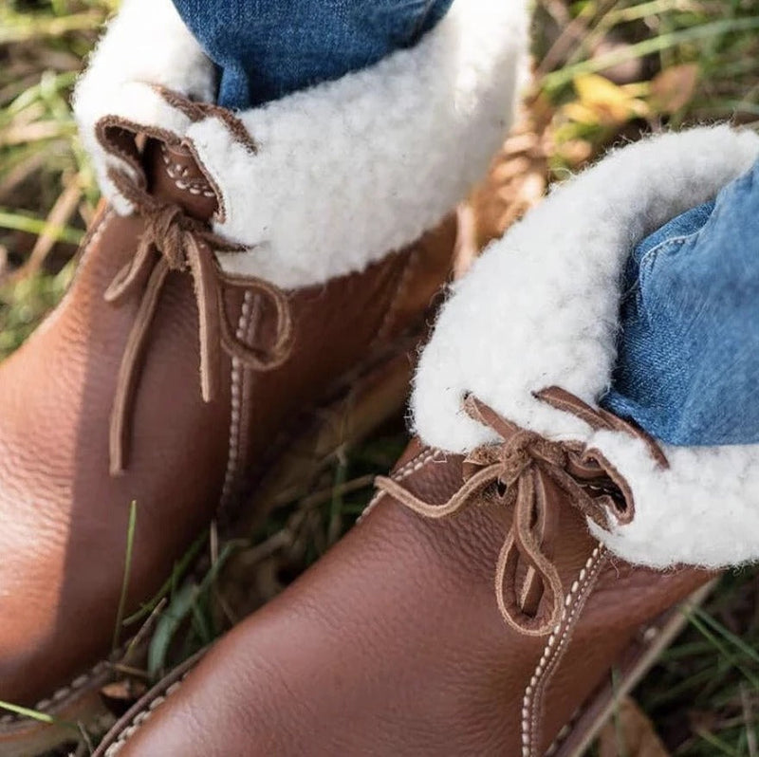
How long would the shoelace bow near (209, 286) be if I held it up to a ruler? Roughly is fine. About 9 centimetres
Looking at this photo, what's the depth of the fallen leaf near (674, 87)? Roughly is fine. About 71 centimetres
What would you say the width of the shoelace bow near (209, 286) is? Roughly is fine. About 6 centimetres
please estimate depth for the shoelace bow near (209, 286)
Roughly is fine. About 52 centimetres
